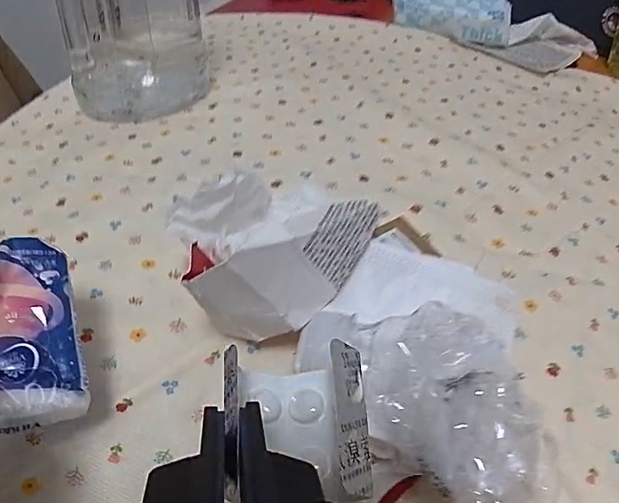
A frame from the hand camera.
At what distance from the camera does the surface at (105,385) appear? Answer in a sentence.
Answer: It's 21.2 cm away.
For this photo, is the surface at (424,427) or the surface at (134,208) closer to the camera? Answer in a sentence.
Answer: The surface at (424,427) is closer.
Give me the range from the camera to the surface at (553,270). Answer in a sentence.
Answer: It's roughly 27.6 cm from the lens.
Any idea how far the surface at (424,427) is from the surface at (553,270)? Tell me briefly.
Answer: approx 17.1 cm
